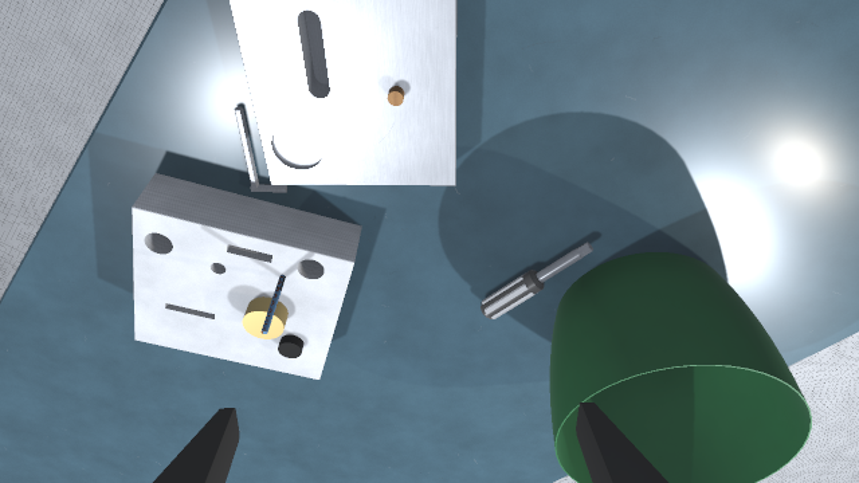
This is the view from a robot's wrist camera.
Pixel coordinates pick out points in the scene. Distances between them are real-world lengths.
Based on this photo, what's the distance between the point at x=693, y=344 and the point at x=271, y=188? About 31 cm
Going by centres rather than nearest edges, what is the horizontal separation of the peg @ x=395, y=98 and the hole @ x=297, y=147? About 8 cm
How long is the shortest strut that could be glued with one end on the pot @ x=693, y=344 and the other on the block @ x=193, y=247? About 17 cm
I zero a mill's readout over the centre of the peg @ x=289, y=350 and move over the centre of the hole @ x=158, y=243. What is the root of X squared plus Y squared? About 13 cm
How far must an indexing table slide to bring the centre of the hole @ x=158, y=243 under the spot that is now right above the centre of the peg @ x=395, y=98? About 21 cm
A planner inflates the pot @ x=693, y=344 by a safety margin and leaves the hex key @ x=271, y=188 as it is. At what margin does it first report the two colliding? About 24 cm
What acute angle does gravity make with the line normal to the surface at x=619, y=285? About 80 degrees
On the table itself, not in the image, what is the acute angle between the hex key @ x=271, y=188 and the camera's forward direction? About 3 degrees
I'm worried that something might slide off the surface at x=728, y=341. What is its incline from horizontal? About 88 degrees
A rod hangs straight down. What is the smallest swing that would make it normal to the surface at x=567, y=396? About 89 degrees
